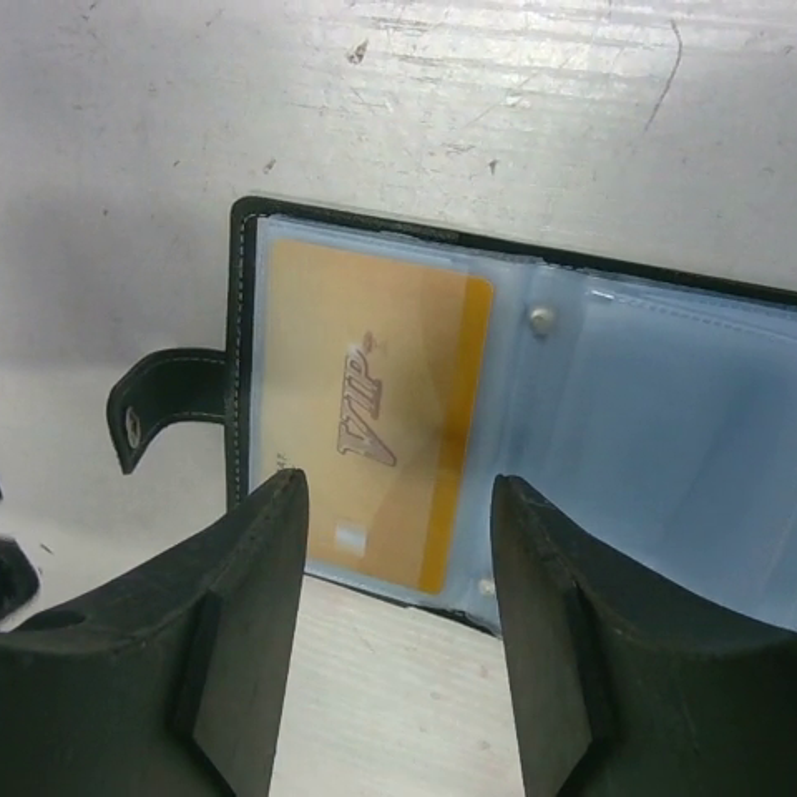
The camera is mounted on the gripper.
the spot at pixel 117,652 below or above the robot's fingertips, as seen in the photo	Below.
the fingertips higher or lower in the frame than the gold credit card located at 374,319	Lower.
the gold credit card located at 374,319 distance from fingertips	4 cm.
